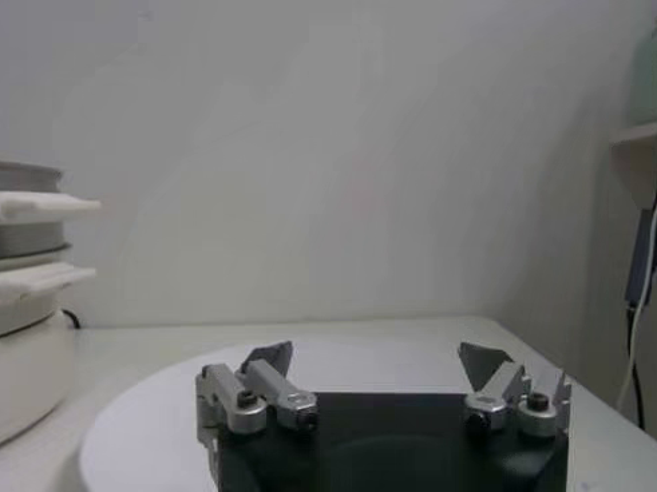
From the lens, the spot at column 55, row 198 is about 36 cm away.
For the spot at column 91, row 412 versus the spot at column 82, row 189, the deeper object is the spot at column 82, row 189.
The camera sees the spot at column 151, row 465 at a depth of 30 cm.
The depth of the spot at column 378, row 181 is 67 cm.
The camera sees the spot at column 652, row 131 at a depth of 59 cm.
